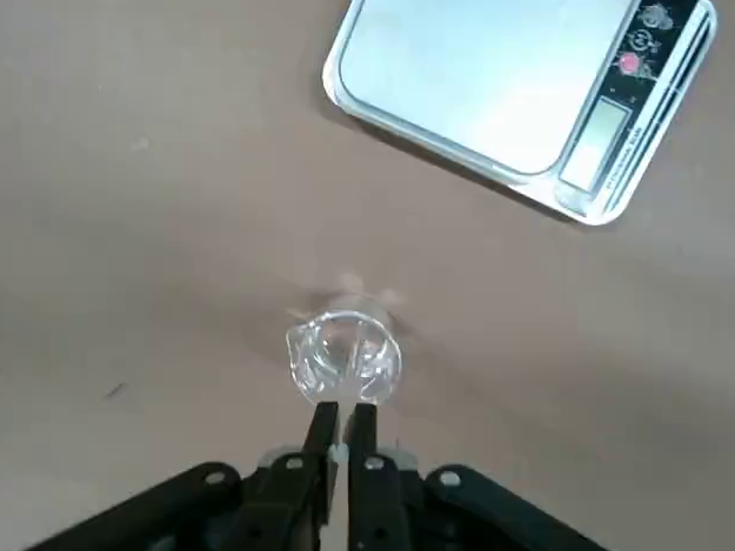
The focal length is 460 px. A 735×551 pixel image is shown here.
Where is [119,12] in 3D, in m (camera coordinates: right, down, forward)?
(-0.158, -0.168, 0.292)

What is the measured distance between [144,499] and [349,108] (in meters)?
0.23

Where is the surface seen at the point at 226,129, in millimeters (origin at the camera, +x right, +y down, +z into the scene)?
(-93, -96, 300)

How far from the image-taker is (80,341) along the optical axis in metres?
0.32

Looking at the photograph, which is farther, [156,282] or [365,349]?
[156,282]

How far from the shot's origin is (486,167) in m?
0.27

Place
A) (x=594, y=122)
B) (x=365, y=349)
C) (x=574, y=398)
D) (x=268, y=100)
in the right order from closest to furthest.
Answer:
(x=365, y=349) → (x=594, y=122) → (x=268, y=100) → (x=574, y=398)

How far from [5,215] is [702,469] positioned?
1.714ft

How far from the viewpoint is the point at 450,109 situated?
26.4 centimetres

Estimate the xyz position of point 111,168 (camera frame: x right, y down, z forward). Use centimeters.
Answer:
(-17.1, -7.1, 30.5)

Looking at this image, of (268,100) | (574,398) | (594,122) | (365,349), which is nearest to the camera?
(365,349)

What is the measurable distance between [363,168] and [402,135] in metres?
0.04

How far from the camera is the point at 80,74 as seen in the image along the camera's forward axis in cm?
29.8

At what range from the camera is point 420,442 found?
0.33 metres

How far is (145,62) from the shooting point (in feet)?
0.97

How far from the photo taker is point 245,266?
312 millimetres

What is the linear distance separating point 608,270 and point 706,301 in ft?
0.24

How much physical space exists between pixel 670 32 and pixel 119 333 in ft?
1.32

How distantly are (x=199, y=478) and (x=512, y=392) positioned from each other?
10.32 inches

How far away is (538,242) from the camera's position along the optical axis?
0.30 meters

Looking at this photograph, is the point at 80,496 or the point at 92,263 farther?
the point at 80,496

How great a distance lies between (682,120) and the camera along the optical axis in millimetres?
293

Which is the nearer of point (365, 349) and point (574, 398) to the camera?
point (365, 349)
